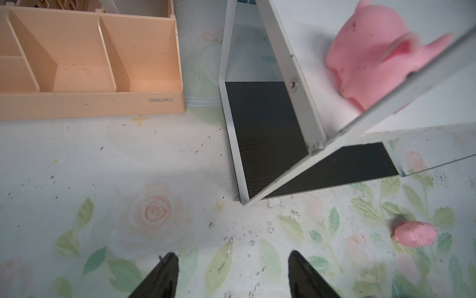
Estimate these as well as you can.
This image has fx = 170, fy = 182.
Relative to the gripper in the camera image, which side does the pink pig at pixel (375, 52) occupy, left or right?
a. right b. left
Answer: a.
Looking at a transparency of this image from the side where it reads correctly, is the pink pig at pixel (375, 52) to the right or left?
a. left b. right
Answer: b.
